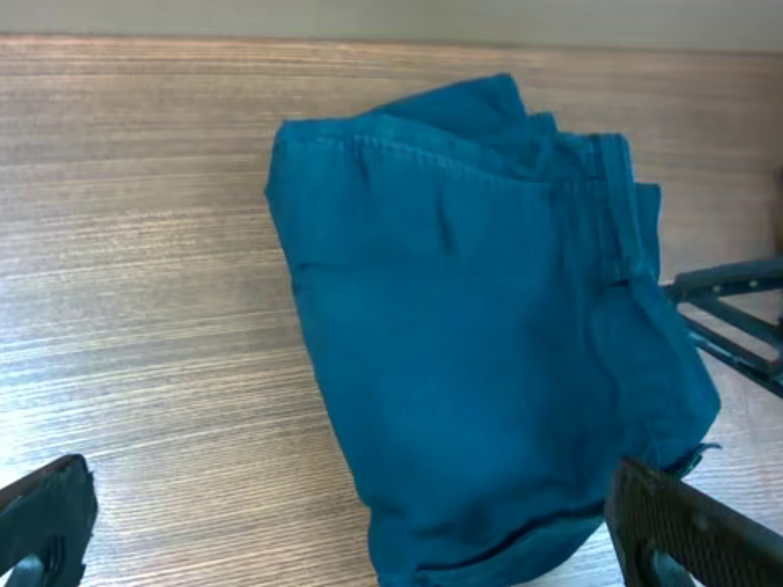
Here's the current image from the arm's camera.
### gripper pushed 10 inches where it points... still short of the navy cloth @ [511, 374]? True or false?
false

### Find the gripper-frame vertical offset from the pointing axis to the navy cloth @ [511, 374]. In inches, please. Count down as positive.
4.5

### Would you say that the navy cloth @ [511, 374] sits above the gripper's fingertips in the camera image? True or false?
true

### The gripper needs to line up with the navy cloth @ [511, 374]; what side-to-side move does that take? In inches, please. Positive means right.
3.8

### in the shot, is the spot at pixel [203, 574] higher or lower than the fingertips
lower

